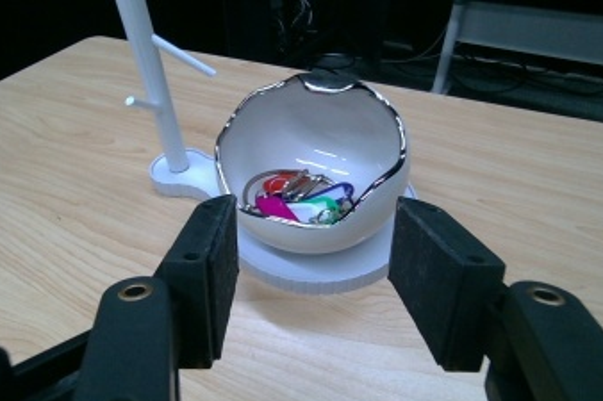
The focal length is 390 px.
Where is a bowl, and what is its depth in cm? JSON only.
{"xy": [313, 163], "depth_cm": 32.1}
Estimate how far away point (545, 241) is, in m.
0.303
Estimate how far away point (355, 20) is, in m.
1.724
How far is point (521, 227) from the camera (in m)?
0.314
